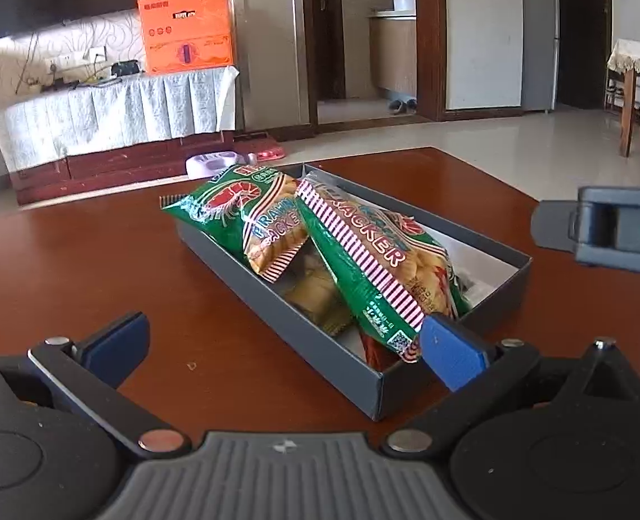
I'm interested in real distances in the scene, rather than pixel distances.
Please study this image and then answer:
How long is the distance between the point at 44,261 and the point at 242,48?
2.05 meters

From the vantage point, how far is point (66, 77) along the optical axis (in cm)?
183.7

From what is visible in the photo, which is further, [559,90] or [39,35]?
[559,90]

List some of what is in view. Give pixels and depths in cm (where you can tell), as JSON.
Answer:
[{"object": "bench", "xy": [5, 270], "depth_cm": 37.9}, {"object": "brown table", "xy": [34, 258], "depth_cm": 40.1}, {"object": "shallow dark box", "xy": [327, 331]}]

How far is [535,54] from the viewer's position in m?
2.83

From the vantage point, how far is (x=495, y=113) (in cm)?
292.2

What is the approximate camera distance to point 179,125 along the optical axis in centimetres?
180.5

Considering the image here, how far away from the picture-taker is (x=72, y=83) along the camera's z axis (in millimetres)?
1820

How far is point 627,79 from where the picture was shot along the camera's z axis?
1883 millimetres

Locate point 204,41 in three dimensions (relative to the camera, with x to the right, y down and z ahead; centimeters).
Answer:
(-50.9, -97.6, 165.4)

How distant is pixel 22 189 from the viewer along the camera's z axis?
1.68 metres

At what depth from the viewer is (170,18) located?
5.059 ft

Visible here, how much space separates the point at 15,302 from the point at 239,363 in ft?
0.81

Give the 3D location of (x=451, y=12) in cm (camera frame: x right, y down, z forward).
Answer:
(93.5, -165.0, 240.3)

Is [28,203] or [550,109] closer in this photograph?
[28,203]

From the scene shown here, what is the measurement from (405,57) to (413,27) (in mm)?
288

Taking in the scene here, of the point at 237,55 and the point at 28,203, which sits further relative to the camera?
the point at 237,55

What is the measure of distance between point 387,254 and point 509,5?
329.6cm
